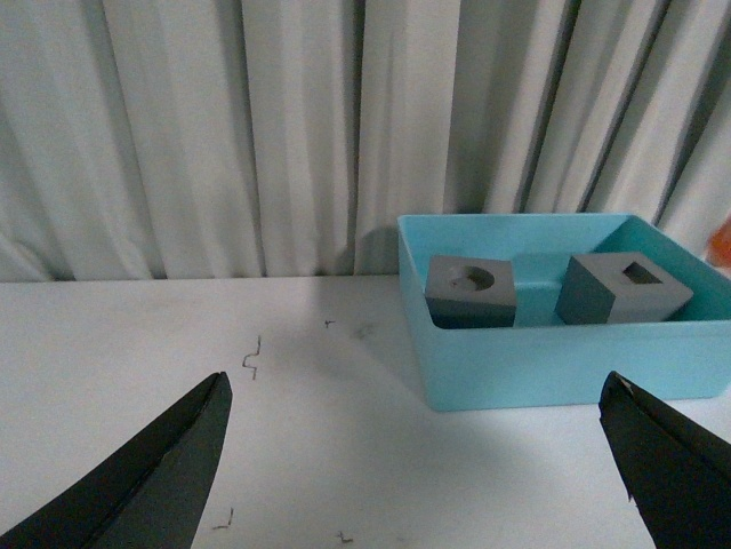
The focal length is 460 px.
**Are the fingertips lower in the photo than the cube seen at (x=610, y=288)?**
Yes.

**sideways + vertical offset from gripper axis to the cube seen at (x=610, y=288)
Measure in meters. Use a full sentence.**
The alignment correction needed for the cube seen at (x=610, y=288) in gripper coordinates is 0.241 meters to the right and 0.168 meters down.

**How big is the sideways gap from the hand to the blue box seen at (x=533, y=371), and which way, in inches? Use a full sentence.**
To be in line with the blue box seen at (x=533, y=371), the fingertips should slide 5.5 inches to the right.

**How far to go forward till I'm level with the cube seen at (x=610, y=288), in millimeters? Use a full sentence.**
In the gripper's forward direction, the gap from the tips to the cube seen at (x=610, y=288) measures 317 millimeters.

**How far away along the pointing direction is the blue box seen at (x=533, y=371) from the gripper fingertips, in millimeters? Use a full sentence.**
The along-axis distance from the fingertips to the blue box seen at (x=533, y=371) works out to 227 millimeters.

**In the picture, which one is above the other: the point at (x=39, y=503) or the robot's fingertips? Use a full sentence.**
The robot's fingertips appear above the point at (x=39, y=503) in the picture.

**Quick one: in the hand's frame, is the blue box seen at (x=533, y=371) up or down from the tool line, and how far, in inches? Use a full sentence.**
The up/down offset of the blue box seen at (x=533, y=371) from the tool axis, in the gripper's frame, is 7.7 inches down.

